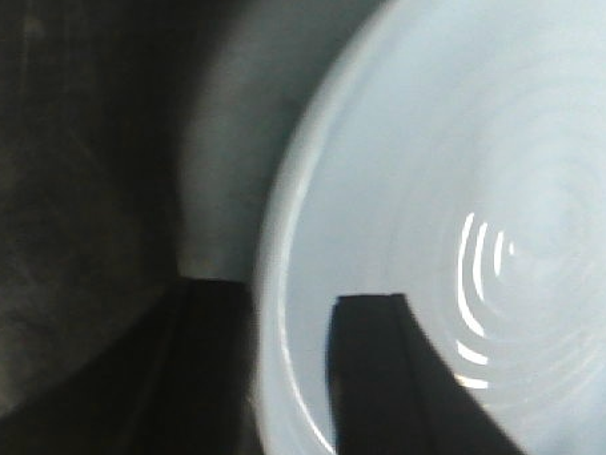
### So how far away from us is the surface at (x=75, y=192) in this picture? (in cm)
11.0 cm

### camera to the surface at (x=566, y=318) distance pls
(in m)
0.185 m

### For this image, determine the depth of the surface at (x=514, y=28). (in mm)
141 mm

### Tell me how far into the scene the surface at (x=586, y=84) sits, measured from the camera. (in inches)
6.1 in

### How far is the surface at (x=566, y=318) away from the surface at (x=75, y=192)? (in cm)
13.6 cm

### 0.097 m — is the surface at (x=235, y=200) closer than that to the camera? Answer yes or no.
no

